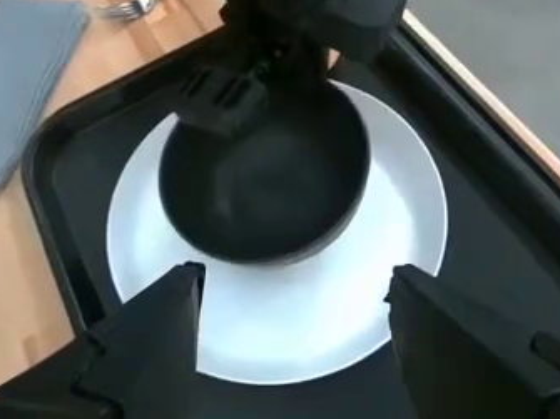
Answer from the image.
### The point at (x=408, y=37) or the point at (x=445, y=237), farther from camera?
The point at (x=408, y=37) is deeper.

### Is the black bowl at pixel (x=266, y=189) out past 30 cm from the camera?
Yes.

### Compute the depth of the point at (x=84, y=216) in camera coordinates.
It's 47.0 cm away.

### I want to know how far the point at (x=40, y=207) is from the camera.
Looks like 45.6 cm.

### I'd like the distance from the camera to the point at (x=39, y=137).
Around 48.7 cm.

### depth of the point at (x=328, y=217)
Roughly 37.7 cm.

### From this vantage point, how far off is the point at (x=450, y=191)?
Close to 43.8 cm.

